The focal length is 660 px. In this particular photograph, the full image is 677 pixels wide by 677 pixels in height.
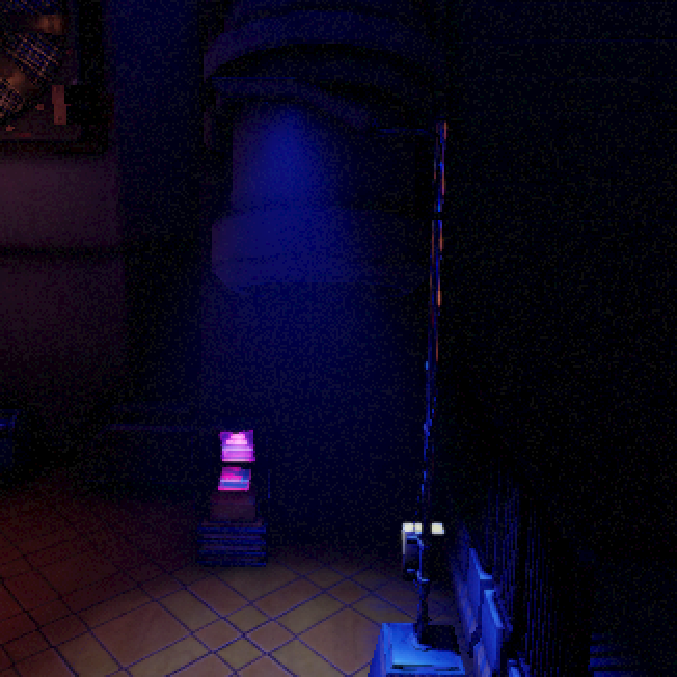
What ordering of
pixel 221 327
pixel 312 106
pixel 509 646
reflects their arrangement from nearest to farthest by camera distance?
pixel 312 106
pixel 509 646
pixel 221 327

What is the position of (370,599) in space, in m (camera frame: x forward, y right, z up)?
(8.85, 0.40, -3.38)

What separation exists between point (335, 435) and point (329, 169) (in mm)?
4586

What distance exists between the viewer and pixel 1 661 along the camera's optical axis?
297 inches

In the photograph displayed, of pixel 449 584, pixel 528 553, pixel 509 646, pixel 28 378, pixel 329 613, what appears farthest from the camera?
pixel 28 378

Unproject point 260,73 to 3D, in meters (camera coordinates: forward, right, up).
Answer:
(6.89, -0.84, 2.81)

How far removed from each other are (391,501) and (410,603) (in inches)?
70.1

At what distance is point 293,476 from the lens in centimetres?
1026

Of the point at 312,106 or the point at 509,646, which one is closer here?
the point at 312,106

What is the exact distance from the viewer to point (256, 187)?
23.5 ft

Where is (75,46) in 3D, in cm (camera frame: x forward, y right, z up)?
(1053, -432, 479)

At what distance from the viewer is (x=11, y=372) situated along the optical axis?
502 inches

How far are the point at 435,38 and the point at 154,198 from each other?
641 centimetres

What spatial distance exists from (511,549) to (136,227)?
29.4 ft

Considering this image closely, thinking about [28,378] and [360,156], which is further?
[28,378]

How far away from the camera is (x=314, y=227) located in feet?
21.9

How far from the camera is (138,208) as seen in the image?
12316mm

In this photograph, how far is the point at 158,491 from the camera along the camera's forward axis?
11664mm

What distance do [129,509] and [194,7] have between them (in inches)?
370

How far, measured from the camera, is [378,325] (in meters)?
9.91

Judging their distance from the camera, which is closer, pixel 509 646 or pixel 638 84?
pixel 509 646

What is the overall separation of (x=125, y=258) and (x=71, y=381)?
104 inches

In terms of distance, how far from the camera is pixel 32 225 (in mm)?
12104
